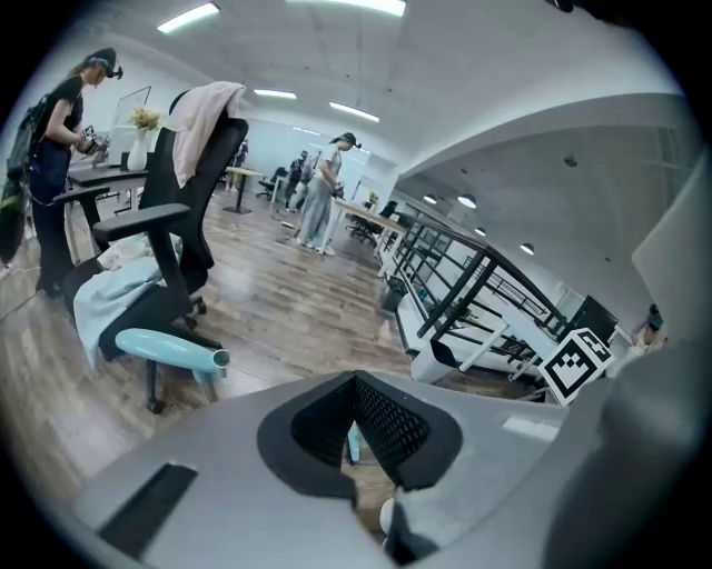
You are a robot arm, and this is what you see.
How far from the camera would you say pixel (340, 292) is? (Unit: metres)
Somewhere near 1.686 m.

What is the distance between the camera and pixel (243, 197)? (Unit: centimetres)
That's 362.5 cm.

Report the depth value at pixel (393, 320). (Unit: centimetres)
Estimated at 164.8 cm.

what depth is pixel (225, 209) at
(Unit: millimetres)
It's 2382 mm away.

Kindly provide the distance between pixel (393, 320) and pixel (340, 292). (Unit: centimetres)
Estimated: 59.6 cm.

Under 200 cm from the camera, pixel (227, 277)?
yes

